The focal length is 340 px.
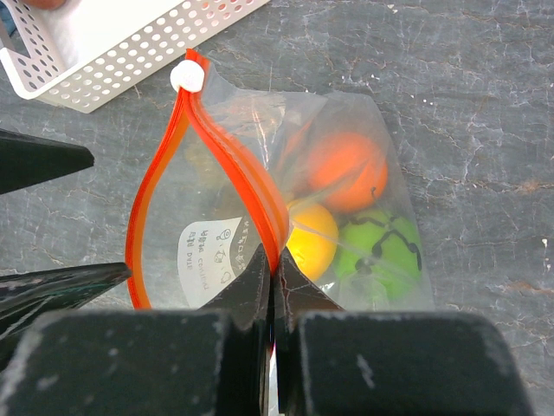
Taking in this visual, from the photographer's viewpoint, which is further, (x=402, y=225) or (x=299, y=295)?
(x=402, y=225)

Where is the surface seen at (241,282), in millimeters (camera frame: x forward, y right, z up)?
(100, -11, -22)

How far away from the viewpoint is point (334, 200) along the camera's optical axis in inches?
13.65

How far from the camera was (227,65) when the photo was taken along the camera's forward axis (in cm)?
38.8

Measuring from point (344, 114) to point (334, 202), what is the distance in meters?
0.097

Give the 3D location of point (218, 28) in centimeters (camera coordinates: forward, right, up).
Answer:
(37.9, -6.6, 20.4)

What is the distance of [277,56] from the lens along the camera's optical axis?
1.244 feet

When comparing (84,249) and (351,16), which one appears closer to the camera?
(351,16)

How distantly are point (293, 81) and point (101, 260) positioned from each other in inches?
12.09

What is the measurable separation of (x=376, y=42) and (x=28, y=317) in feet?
1.254

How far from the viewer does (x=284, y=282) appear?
0.100 meters

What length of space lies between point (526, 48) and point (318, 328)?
0.433 metres

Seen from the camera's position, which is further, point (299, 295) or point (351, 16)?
point (351, 16)

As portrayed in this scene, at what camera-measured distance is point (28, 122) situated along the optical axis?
0.425 metres

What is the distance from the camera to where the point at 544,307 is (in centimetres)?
32.9

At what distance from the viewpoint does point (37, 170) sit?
188 mm

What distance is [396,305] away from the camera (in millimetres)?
346
